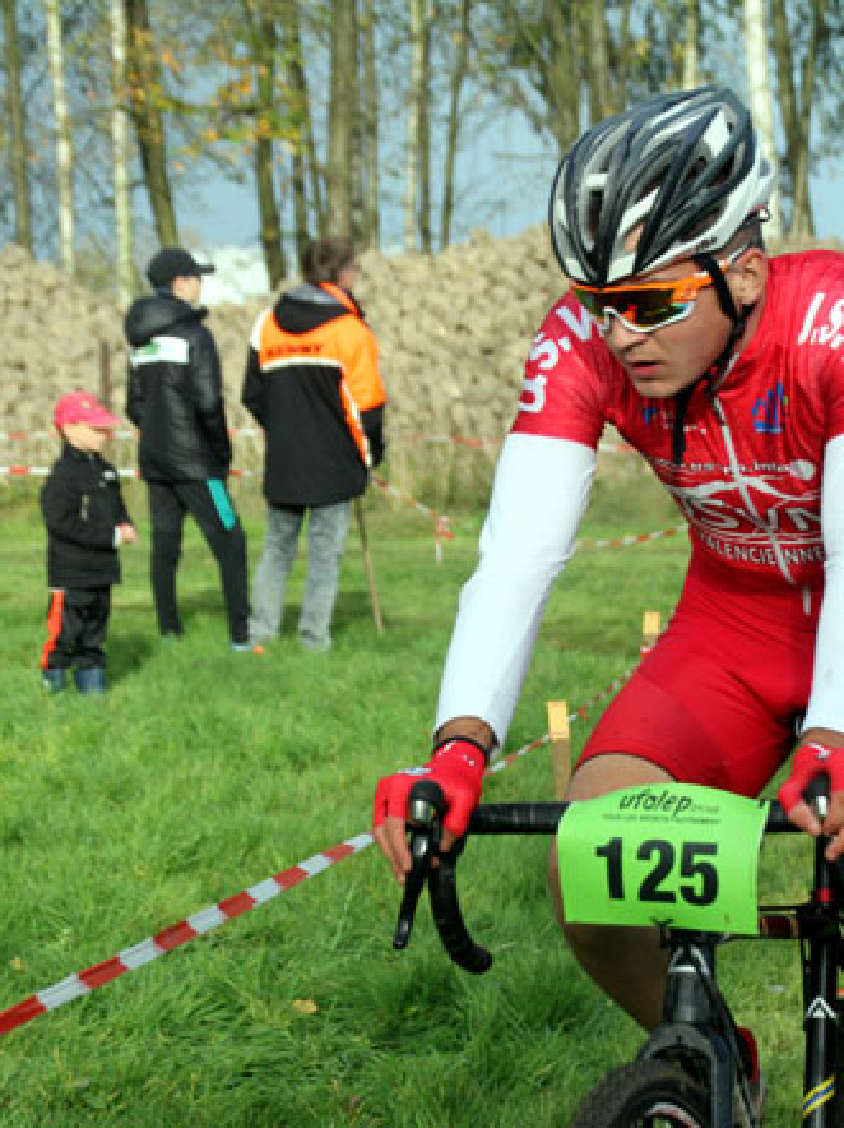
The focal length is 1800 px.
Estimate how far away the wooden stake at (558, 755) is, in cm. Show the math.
Edges: (557, 700), (561, 798)
Physical size ≈ 31.9 cm
Size in the image = √((561 - 557)² + (798 - 700)²) = 98 px
Distance from the camera = focal length × physical size / size in the image = 1800 × 31.9 / 98 = 585.9 cm
